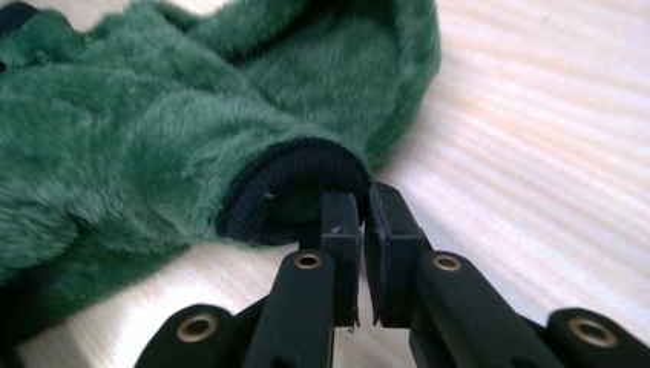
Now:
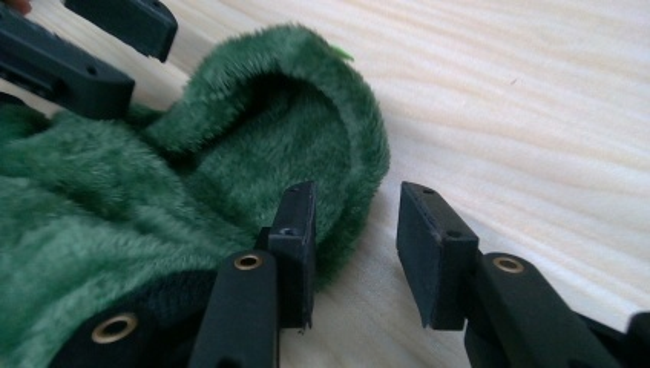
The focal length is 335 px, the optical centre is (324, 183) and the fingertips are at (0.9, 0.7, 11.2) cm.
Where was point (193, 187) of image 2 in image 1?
[250, 81]
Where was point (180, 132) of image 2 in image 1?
[235, 30]
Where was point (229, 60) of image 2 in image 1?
out of view
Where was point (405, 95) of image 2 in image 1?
[444, 24]
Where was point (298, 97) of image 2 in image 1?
[344, 14]
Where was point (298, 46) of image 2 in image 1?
out of view
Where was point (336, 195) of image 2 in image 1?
[383, 100]
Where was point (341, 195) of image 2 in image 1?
[388, 100]
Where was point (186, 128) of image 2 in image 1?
[242, 25]
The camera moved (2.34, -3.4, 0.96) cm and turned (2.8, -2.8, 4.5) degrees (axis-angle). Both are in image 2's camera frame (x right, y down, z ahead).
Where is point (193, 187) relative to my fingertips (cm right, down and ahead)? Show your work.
Same point in image 1: (250, 81)
Lens distortion: small
Without the rotation = (250, 81) rotated by (-2.8, 2.8, -4.5) degrees = (261, 105)
Disparity in y = 105 - 187 = -82 px
Pixels from centre = 105 - 183 = -78 px
Depth = (focal length × move down - pixels from centre × move ahead) / disparity = (335 × (-3.4) - (-78) × 0.96) / (-82) = (-1139 - (-74.88)) / (-82) = -1064.12 / (-82) = 13.0 cm
Right of the camera = (x - centre x) × depth / focal length = (193 - 324) × 13.0 / 335 = -5.1 cm
Down from the camera = (y - centre y) × depth / focal length = (187 - 183) × 13.0 / 335 = 0.2 cm
From the fingertips = (right, down, depth) - fingertips = (-5.1, 0.2, 13.0) - (0.9, 0.7, 11.2) = (-6.0, -0.5, 1.8) cm
Between the fingers? no
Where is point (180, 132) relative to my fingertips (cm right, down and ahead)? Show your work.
Same point in image 1: (235, 30)
Lens distortion: small
Without the rotation = (235, 30) rotated by (-2.8, 2.8, -4.5) degrees = (243, 58)
Disparity in y = 58 - 132 = -74 px
Pixels from centre = 58 - 183 = -125 px
Depth = (focal length × move down - pixels from centre × move ahead) / disparity = (335 × (-3.4) - (-125) × 0.96) / (-74) = (-1139 - (-120)) / (-74) = -1019 / (-74) = 13.8 cm
Right of the camera = (x - centre x) × depth / focal length = (180 - 324) × 13.8 / 335 = -5.9 cm
Down from the camera = (y - centre y) × depth / focal length = (132 - 183) × 13.8 / 335 = -2.1 cm
From the fingertips = (right, down, depth) - fingertips = (-5.9, -2.1, 13.8) - (0.9, 0.7, 11.2) = (-6.8, -2.8, 2.6) cm
Between the fingers? no
